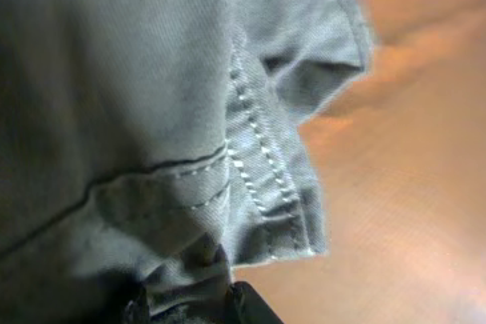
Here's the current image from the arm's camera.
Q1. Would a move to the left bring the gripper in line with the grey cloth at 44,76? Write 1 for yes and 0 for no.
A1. 1

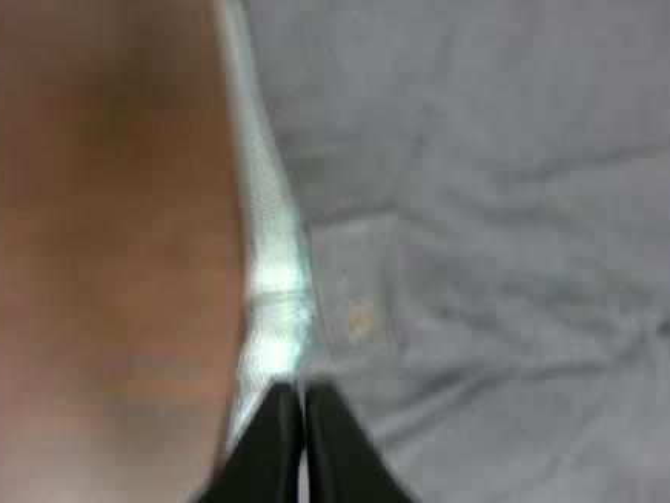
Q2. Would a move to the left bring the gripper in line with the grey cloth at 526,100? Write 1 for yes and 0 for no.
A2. 0

